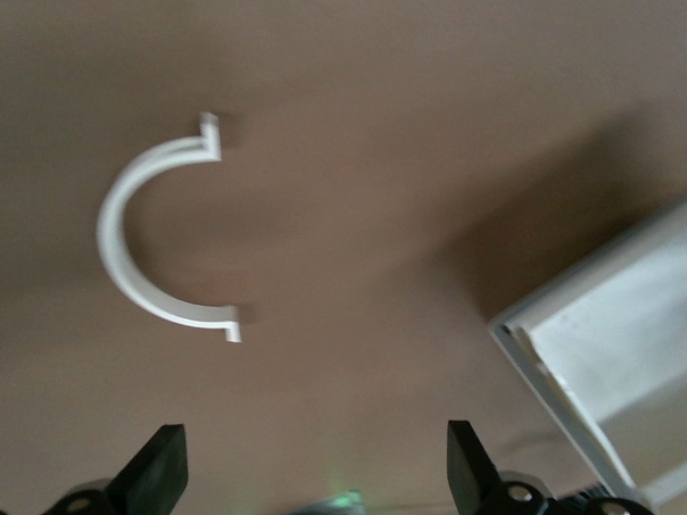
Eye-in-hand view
Operator: The point at x=428, y=493 vs the point at x=201, y=325, which is nearer the lens?
(A) the point at x=201, y=325 (B) the point at x=428, y=493
Robot: A
Operator: Can you tell if the point at x=258, y=258 is closer to the camera than the point at x=546, y=501?
(A) No (B) Yes
Robot: A
Operator: Which one is more distant from the lens: the point at x=427, y=276 or the point at x=485, y=49?
(A) the point at x=427, y=276 (B) the point at x=485, y=49
Robot: A
Operator: At what distance from the camera does the point at x=611, y=96 appear?
(A) 8.0 cm (B) 17.4 cm (C) 3.7 cm (D) 38.1 cm
Robot: D
